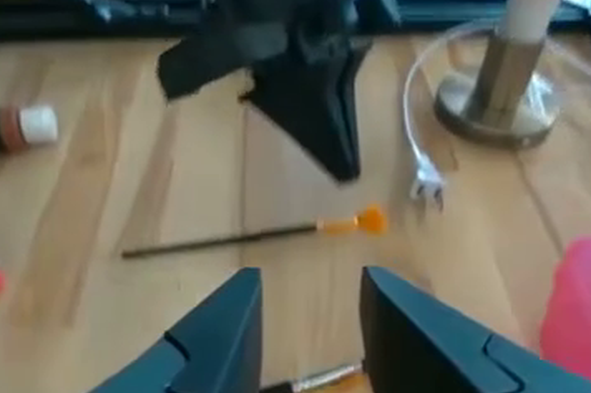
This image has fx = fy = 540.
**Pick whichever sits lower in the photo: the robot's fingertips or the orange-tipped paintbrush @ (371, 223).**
The robot's fingertips

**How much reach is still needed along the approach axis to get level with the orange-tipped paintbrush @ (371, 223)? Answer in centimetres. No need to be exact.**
25 centimetres

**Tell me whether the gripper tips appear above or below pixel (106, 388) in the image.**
Above

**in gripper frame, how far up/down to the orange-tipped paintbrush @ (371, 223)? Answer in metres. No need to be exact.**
Down by 0.09 metres

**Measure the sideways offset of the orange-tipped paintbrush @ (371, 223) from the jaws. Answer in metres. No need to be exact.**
Right by 0.06 metres

